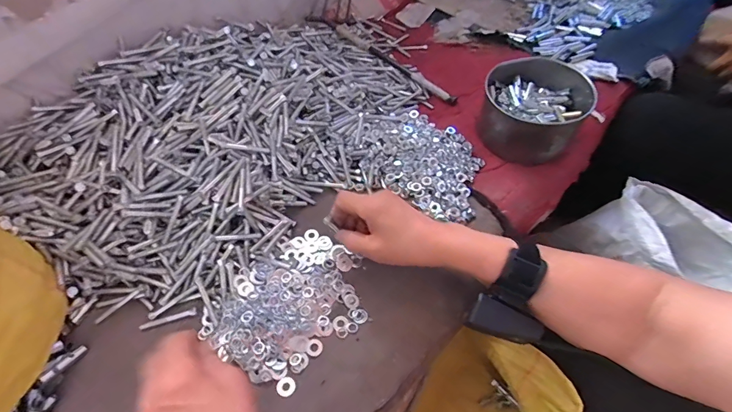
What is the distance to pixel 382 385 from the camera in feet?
1.25

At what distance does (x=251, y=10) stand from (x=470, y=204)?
47.8 cm

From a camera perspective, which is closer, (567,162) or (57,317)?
(57,317)

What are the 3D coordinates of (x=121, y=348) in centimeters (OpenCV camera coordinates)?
(-25.1, 14.6, 39.1)

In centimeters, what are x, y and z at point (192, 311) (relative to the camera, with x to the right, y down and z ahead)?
(-18.8, 11.4, 41.3)

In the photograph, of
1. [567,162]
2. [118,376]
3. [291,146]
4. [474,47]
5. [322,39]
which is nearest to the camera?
[118,376]

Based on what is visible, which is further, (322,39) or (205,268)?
(322,39)

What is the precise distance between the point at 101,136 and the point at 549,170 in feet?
1.94

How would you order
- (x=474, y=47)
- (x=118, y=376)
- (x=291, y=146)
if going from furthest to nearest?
(x=474, y=47) → (x=291, y=146) → (x=118, y=376)

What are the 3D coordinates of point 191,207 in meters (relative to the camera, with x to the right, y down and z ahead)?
(-0.209, 0.002, 0.456)

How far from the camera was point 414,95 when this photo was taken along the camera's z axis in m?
0.64

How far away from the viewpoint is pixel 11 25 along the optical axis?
42.9cm

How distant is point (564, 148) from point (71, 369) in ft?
2.11

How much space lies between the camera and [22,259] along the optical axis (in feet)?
1.22

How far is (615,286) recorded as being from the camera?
13.75 inches

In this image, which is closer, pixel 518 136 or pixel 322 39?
pixel 518 136

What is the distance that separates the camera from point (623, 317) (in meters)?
0.34

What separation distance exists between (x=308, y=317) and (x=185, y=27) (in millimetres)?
446

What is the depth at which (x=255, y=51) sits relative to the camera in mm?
563

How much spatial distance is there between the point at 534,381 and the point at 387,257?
0.706ft

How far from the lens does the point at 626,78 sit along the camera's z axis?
0.62 metres

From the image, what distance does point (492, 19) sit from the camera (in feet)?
2.54

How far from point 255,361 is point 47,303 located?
0.22 metres
